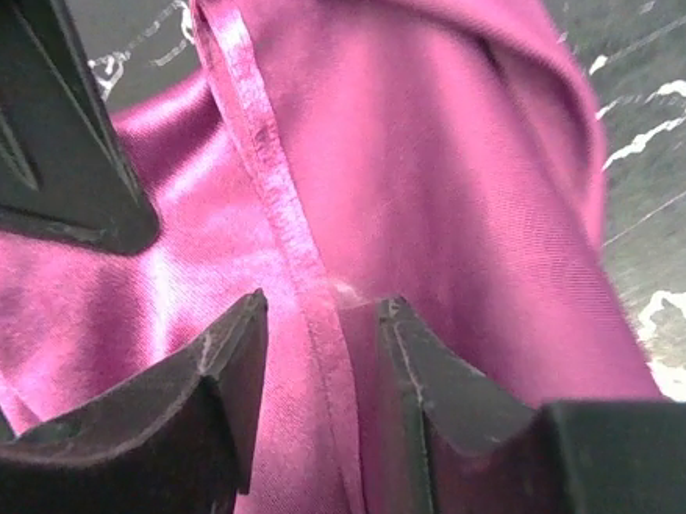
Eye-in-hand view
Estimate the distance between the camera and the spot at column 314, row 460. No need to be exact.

0.16 m

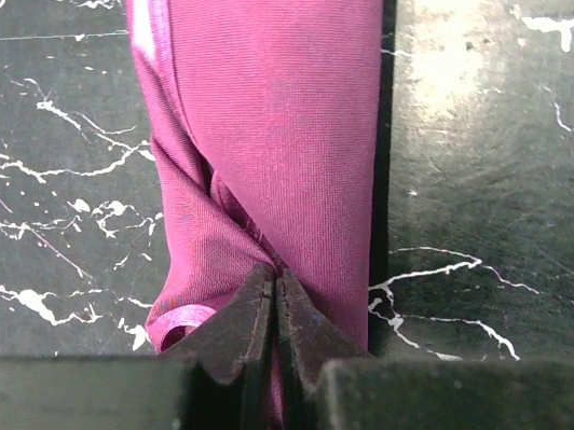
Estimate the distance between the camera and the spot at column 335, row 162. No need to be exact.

0.13 m

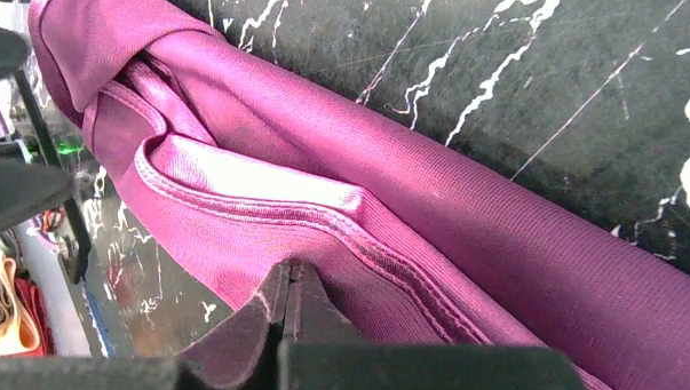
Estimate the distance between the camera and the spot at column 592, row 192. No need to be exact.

0.09 m

